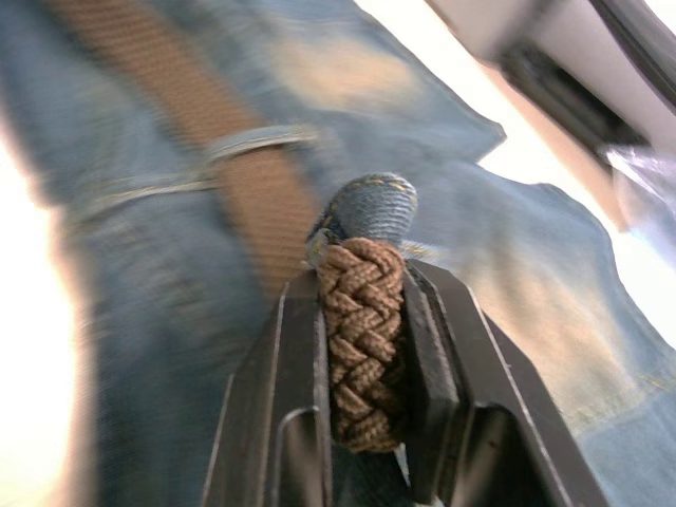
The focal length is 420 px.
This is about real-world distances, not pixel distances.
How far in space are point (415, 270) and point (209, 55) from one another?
0.752ft

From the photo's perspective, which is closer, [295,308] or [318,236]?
[295,308]

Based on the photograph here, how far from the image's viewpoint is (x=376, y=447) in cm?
6.5

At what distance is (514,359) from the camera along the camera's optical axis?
0.063m

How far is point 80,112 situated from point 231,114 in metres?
0.073

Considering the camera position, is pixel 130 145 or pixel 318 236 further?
pixel 130 145

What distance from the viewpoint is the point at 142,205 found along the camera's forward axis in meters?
0.184

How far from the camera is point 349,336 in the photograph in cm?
6.7

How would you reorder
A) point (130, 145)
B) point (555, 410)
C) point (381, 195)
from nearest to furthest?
point (555, 410), point (381, 195), point (130, 145)

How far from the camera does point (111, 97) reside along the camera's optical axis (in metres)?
0.211

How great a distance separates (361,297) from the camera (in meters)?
0.071

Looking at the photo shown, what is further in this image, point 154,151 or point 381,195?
point 154,151

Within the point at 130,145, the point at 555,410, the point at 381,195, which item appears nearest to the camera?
the point at 555,410

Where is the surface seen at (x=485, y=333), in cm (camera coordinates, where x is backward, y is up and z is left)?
(-6.6, -1.3, -2.3)

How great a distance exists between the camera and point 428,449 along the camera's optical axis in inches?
2.38

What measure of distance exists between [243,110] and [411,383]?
0.675 ft

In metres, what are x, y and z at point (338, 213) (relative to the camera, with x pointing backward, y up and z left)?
(-0.098, 0.008, 0.000)

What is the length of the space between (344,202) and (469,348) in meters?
0.048

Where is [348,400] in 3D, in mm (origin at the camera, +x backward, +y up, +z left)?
(-64, -23, -2)

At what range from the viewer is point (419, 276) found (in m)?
0.079

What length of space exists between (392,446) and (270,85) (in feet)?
0.833

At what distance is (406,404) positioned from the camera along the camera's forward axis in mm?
66

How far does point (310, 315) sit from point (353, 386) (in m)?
0.013
